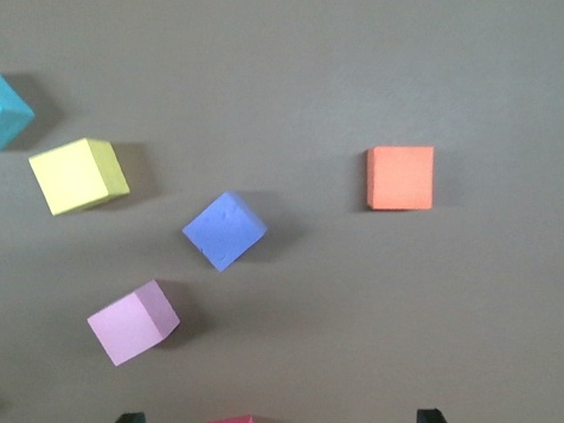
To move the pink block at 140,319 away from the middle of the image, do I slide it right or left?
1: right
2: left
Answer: 2
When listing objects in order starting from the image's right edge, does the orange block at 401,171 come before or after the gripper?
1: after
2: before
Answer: 2
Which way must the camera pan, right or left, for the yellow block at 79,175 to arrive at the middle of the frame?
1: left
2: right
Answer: 1
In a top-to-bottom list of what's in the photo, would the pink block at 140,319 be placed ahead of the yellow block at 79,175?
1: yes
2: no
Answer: 2
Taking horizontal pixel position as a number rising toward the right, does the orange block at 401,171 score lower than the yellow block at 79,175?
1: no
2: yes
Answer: 1
